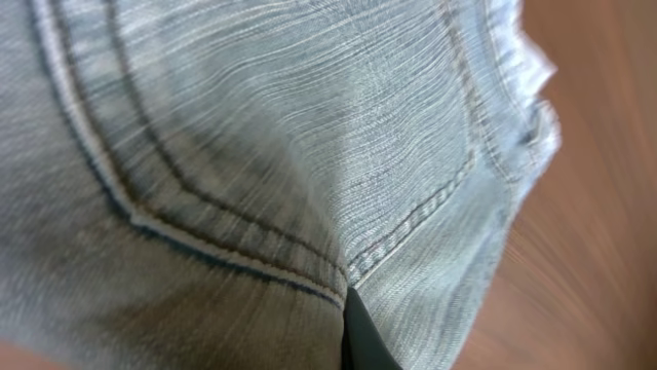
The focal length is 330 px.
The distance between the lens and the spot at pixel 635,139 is 47.5 centimetres.
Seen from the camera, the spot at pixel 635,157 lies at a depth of 49.2 centimetres.
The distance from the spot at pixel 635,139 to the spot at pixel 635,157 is 3.4 centimetres.
